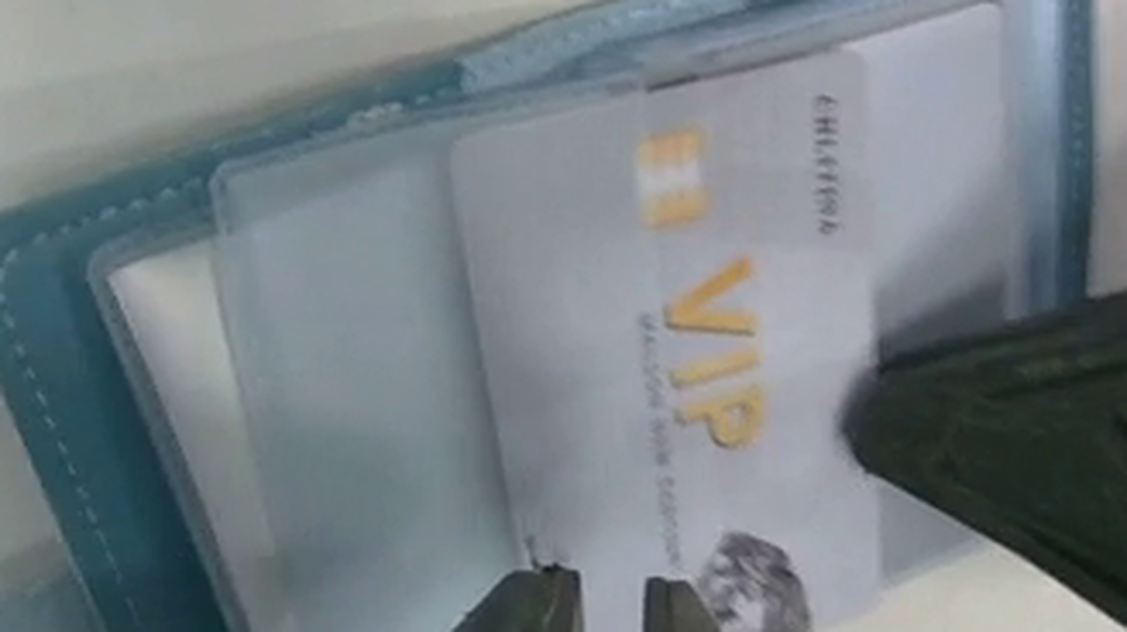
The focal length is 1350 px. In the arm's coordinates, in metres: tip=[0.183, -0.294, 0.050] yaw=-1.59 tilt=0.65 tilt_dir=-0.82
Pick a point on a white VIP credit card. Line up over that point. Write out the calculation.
White VIP credit card: at (675, 286)
Going straight down, the gripper lands at: (515, 495)
Gap right in the picture ≈ 0.022 m
Gap up in the picture ≈ 0.024 m
Picture right, in the arm's axes = (cos(yaw), sin(yaw)) = (cos(-1.59), sin(-1.59)) = (-0.019, -1.000)
Picture up, in the arm's axes = (-sin(yaw), cos(yaw)) = (1.000, -0.019)
Move = gap right · picture right + gap up · picture up = 0.022 · (-0.019, -1.000) + 0.024 · (1.000, -0.019) = (0.024, -0.022) m
Target = tip + move = (0.183, -0.294) + (0.024, -0.022) = (0.207, -0.316) m
Length of the move = √(0.024² + (-0.022)²) = 0.033 m
Already lined up (within 0.02 m)? 0.033 ≥ 0.02, so no
